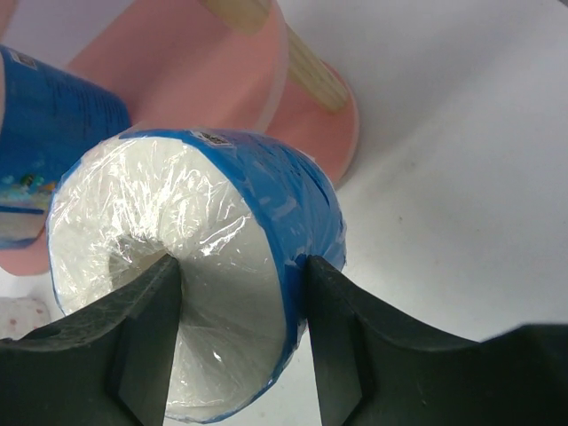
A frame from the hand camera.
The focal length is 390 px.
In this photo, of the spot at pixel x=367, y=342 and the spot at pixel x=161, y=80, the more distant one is the spot at pixel x=161, y=80.
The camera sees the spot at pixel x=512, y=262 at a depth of 35.0 cm.
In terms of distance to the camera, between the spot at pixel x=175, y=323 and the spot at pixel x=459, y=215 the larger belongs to the spot at pixel x=459, y=215.
